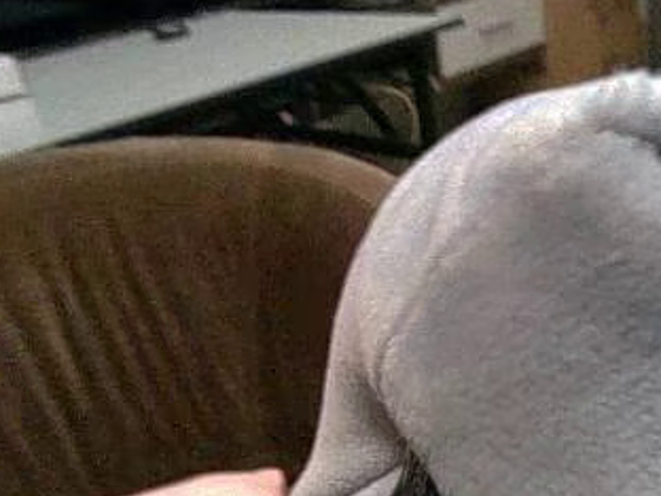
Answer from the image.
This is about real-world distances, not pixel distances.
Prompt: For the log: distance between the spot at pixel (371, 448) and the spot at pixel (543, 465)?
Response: 0.047 m

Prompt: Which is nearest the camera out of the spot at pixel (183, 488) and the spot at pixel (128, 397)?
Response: The spot at pixel (183, 488)

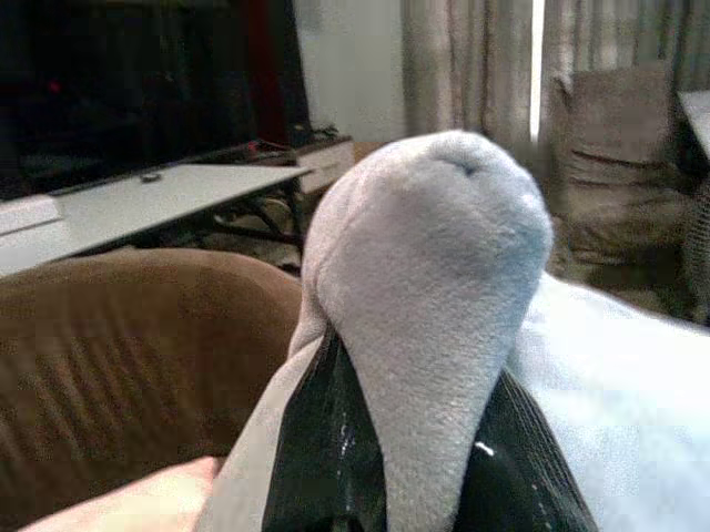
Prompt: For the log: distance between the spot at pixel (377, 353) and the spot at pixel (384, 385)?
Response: 0.004 m

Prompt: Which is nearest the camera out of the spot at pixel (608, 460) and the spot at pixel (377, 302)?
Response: The spot at pixel (377, 302)

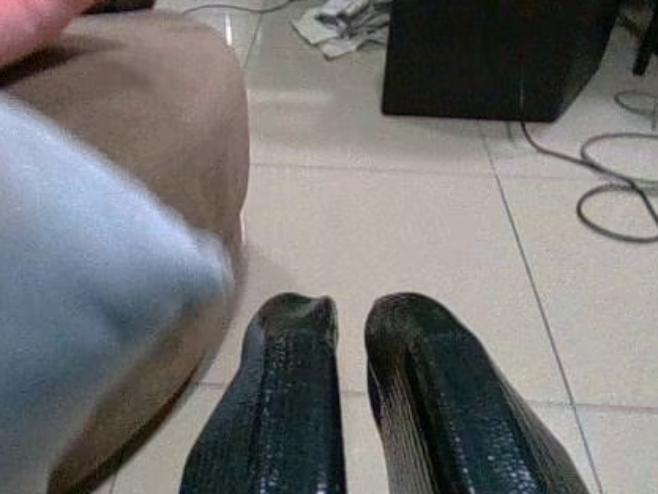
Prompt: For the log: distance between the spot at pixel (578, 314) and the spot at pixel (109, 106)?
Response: 0.715 m

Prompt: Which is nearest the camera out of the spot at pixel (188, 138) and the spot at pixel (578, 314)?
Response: The spot at pixel (188, 138)

